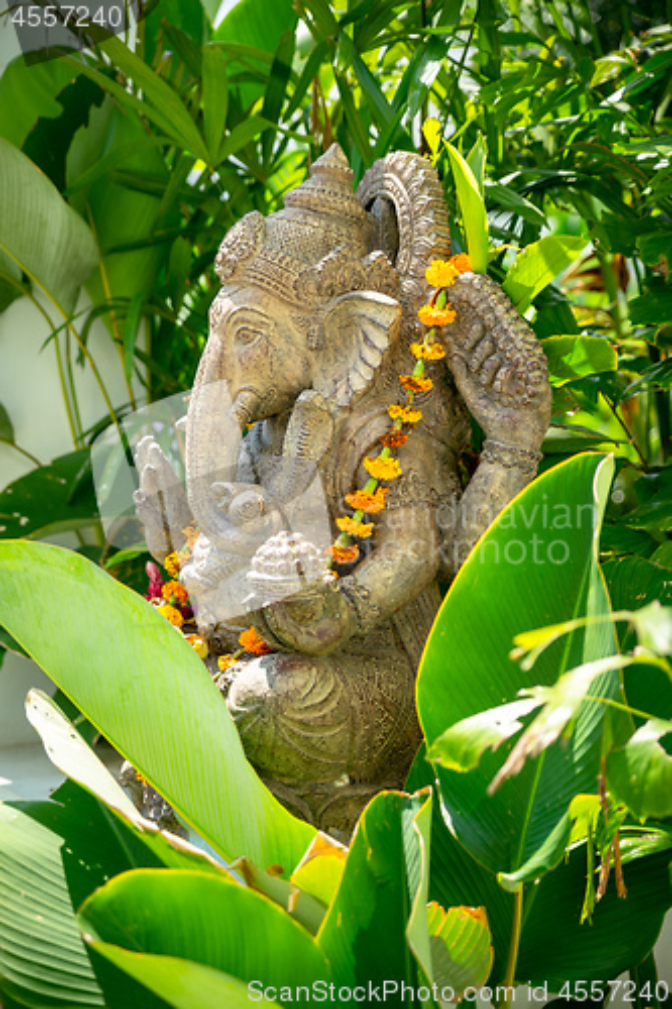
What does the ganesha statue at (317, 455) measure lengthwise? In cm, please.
82.7 cm

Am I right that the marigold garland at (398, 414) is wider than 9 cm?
nope

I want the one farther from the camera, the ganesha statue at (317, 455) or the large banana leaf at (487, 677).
the ganesha statue

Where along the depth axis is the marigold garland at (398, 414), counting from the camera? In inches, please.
81.8 in

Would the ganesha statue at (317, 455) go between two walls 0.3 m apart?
nope

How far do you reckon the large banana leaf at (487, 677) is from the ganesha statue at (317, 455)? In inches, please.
18.0 in

